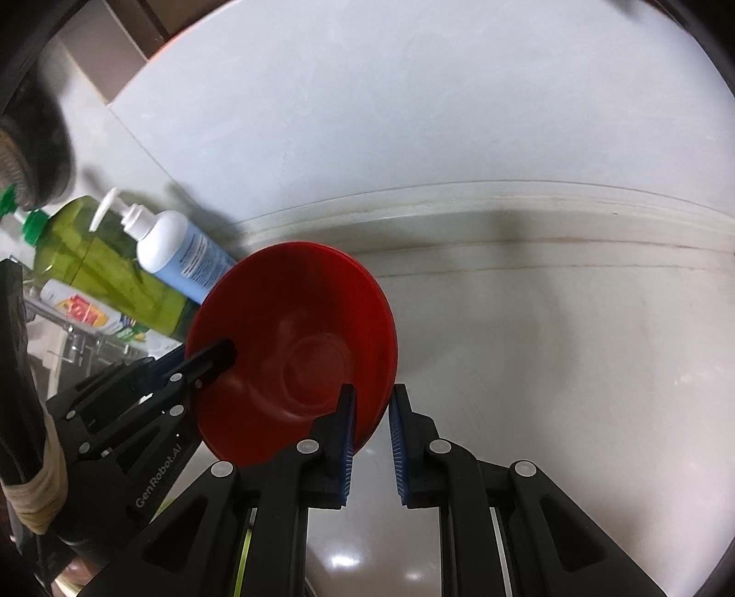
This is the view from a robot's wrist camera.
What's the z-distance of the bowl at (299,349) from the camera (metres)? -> 0.173 m
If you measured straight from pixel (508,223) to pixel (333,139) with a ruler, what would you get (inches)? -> 6.2 in
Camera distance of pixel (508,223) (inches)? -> 8.4 in
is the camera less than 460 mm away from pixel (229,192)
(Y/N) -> Y
